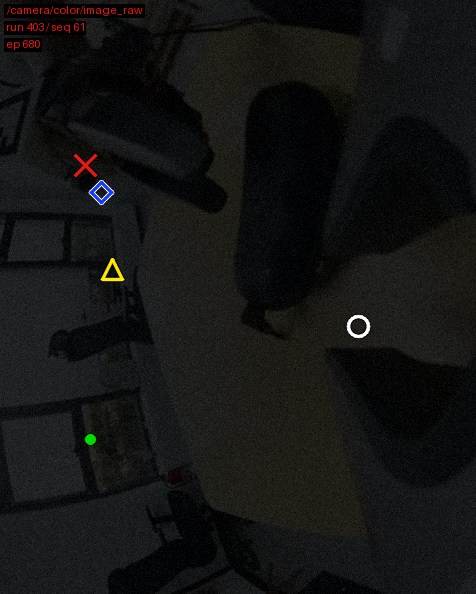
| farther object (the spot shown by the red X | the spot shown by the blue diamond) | the spot shown by the blue diamond |
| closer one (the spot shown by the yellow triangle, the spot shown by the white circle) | the spot shown by the white circle |
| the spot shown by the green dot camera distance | 1.7 m |
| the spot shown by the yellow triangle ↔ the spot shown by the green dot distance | 1.9 m |
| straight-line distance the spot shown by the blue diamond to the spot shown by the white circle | 3.2 m |
